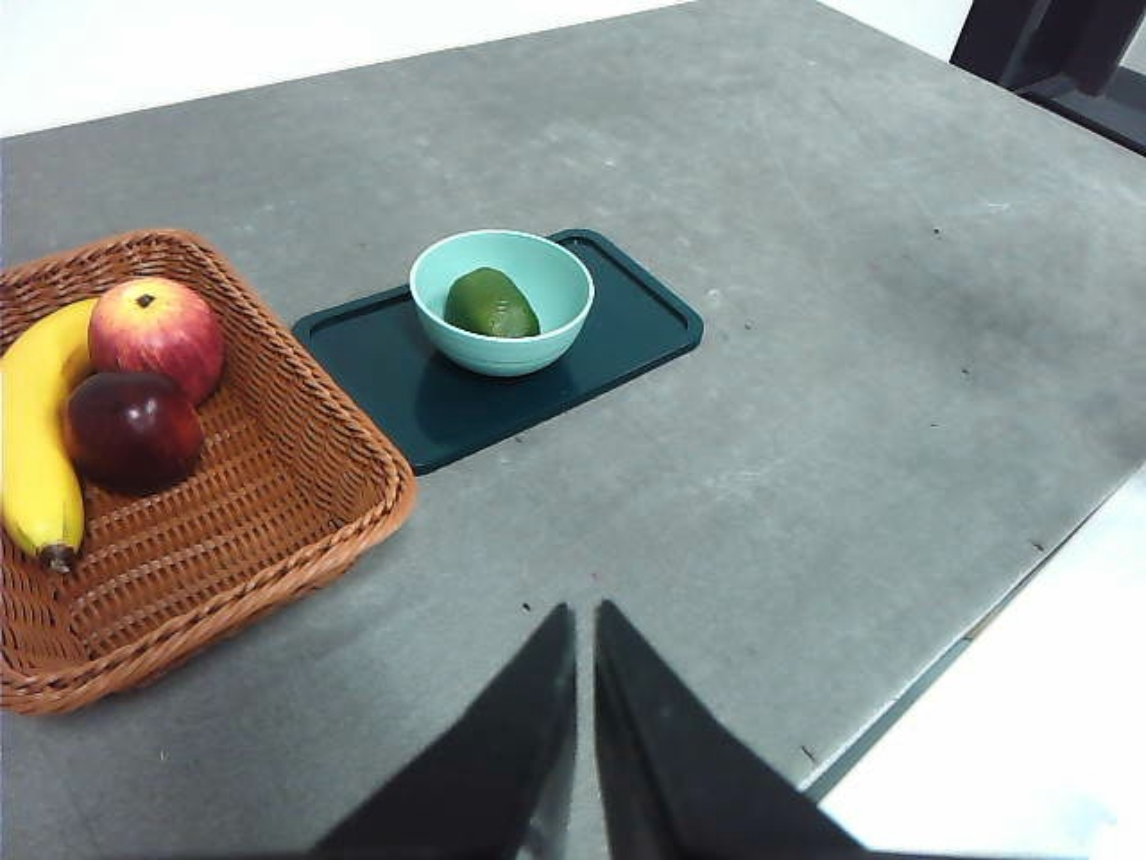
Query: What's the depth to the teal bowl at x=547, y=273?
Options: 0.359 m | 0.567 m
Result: 0.567 m
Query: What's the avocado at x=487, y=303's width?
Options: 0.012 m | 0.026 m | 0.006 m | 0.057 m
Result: 0.057 m
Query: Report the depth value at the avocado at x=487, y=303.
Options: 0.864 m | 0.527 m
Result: 0.527 m
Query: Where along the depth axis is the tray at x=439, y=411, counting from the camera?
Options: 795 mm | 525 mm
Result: 525 mm
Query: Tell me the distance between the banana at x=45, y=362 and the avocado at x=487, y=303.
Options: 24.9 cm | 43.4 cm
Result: 24.9 cm
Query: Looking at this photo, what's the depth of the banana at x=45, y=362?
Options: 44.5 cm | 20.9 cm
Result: 44.5 cm
